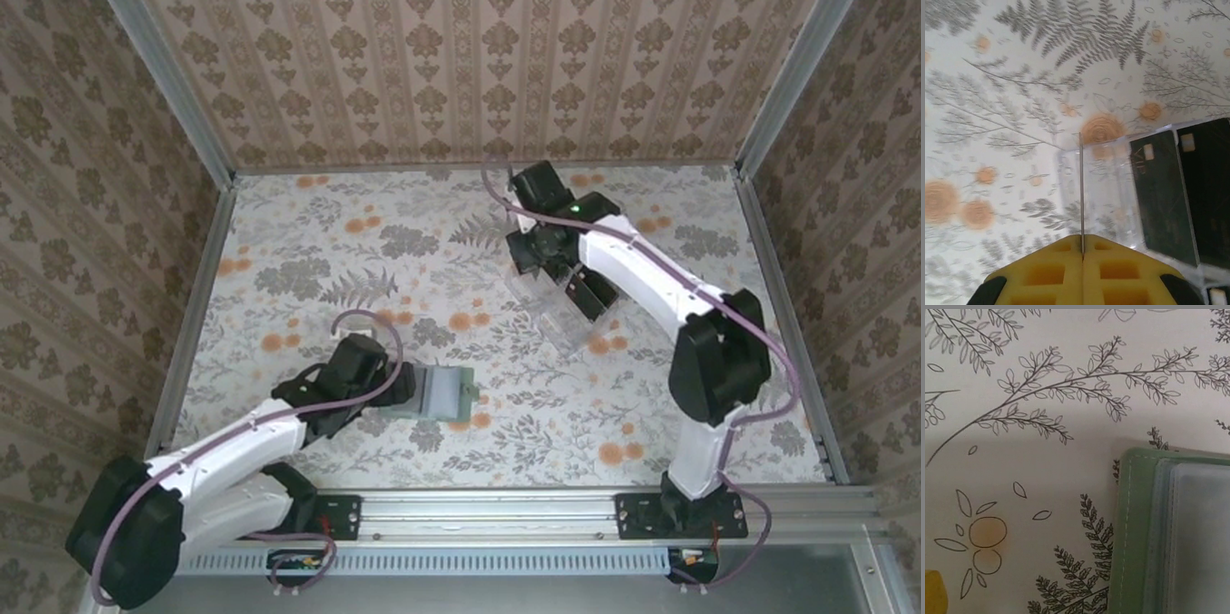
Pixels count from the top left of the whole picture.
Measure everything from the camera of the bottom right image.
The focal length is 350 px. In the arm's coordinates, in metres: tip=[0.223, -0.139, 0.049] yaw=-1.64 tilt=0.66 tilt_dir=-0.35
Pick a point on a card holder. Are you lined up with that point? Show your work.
Card holder: pixel (1219, 563)
Spot straight below the gripper: (1098, 566)
Error right in the image ≈ 0.043 m
Error up in the image ≈ 0.000 m
Image right, in the arm's axes = (cos(yaw), sin(yaw)) = (cos(-1.64), sin(-1.64)) = (-0.069, -0.998)
Image up, in the arm's axes = (-sin(yaw), cos(yaw)) = (0.998, -0.069)
Move = error right * image right + error up * image up = 0.043 * (-0.069, -0.998) + 0.000 * (0.998, -0.069) = (-0.003, -0.043) m
Goal = tip + move = (0.223, -0.139) + (-0.003, -0.043) = (0.220, -0.182) m
Length of the move = sqrt((-0.003)^2 + (-0.043)^2) = 0.043 m
Lined up (within 0.02 m)? 0.043 >= 0.02, so no
